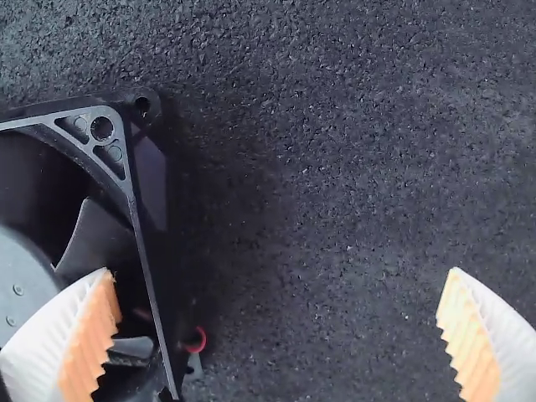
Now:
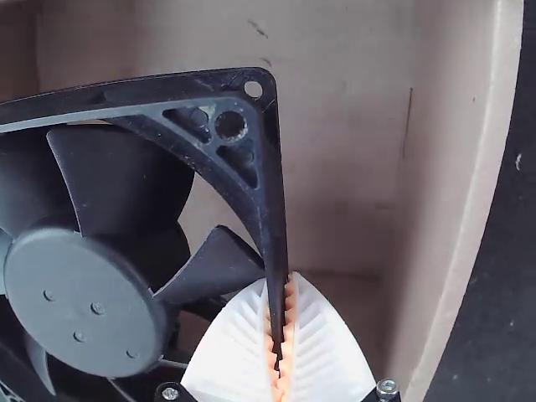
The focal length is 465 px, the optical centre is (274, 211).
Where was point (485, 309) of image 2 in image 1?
out of view
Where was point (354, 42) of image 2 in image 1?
out of view
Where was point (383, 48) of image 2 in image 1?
out of view
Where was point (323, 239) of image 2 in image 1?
out of view
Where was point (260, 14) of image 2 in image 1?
out of view
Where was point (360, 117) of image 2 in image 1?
out of view
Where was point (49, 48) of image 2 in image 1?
out of view
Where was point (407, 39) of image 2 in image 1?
out of view
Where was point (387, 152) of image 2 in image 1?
out of view
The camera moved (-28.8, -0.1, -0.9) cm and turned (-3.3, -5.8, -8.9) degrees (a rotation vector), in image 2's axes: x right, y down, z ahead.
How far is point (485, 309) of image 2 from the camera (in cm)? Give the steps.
Same point in image 1: out of view, so can't triangulate
Estimated depth ≈ 19.5 cm
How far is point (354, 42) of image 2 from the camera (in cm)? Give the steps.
Same point in image 1: out of view, so can't triangulate
Estimated depth ≈ 15.6 cm
